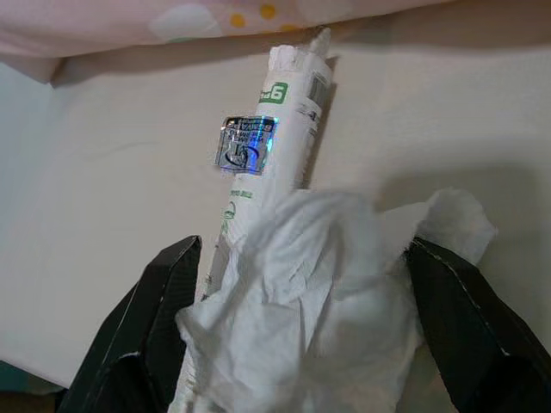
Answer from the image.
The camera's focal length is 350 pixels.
1. i need the depth for the tube at [272, 155]
Measure in meters. Digits only.
0.116
2. Pixel [231, 58] or pixel [533, 309], which one's closer?
pixel [533, 309]
3. Need depth of pixel [484, 335] from the camera. Measure in meters. Digits only.
0.068
4. distance camera the crumpled tissue at [318, 275]
Measure in meters. Digits only.
0.083
5. Judge whether pixel [161, 293] lies more than 0.032 meters away from the camera. (yes/no)
Yes.
6. Camera distance of pixel [535, 276]? Measure in meters. Digits only.
0.092
